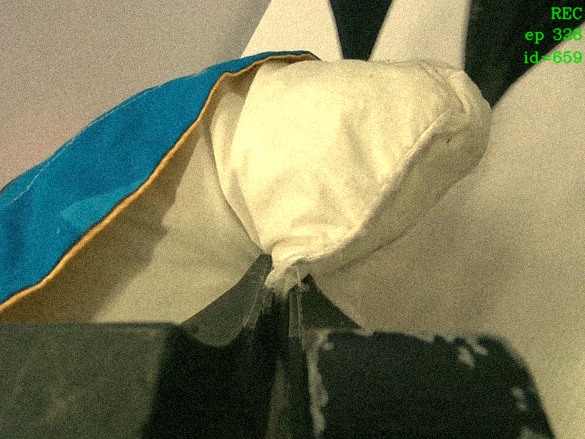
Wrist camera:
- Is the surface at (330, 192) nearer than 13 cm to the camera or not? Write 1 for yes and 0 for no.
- 1
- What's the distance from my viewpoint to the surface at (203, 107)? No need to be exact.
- 12 cm
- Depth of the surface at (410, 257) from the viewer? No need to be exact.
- 37 cm
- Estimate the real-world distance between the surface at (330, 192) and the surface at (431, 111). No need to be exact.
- 3 cm
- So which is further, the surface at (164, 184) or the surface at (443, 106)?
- the surface at (164, 184)
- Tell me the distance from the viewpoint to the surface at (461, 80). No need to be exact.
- 11 cm
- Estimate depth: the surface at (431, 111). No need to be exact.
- 9 cm
